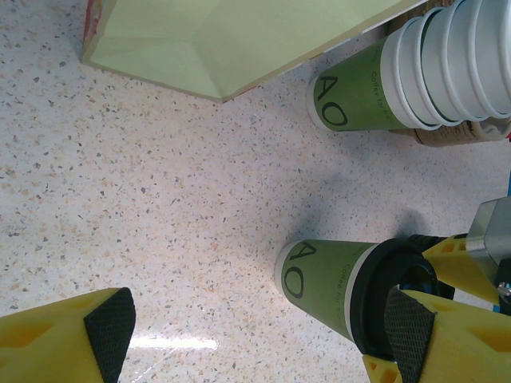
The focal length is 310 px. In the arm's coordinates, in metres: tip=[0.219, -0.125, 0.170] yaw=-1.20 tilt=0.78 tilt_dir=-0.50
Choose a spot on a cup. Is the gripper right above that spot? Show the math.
Cup: at (327, 275)
Where the gripper would land: (127, 237)
Offset right in the image: about 0.127 m
Offset up in the image: about -0.031 m
Image right, in the arm's axes = (cos(yaw), sin(yaw)) = (cos(-1.20), sin(-1.20)) = (0.362, -0.932)
Image up, in the arm's axes = (-sin(yaw), cos(yaw)) = (0.932, 0.362)
Move = offset right * image right + offset up * image up = 0.127 * (0.362, -0.932) + (-0.031) * (0.932, 0.362) = (0.017, -0.130) m
New position = tip + move = (0.219, -0.125) + (0.017, -0.130) = (0.236, -0.255) m
Distance to move = sqrt(0.017^2 + (-0.130)^2) = 0.131 m
Lined up (within 0.02 m)? 0.131 >= 0.02, so no
